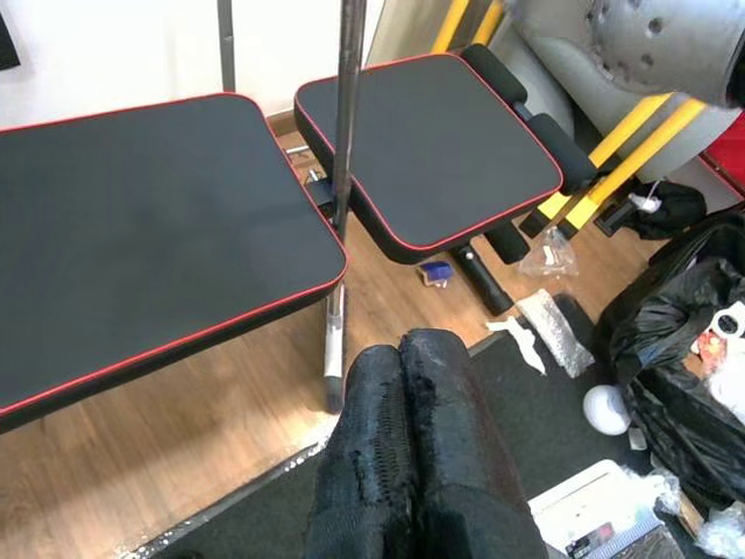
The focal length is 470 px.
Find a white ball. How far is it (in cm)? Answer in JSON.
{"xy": [608, 409], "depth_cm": 93.2}
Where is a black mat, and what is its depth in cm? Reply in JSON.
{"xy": [233, 531], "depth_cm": 72.4}
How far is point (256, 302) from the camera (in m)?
0.42
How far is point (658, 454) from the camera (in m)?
0.92
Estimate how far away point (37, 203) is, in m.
0.42
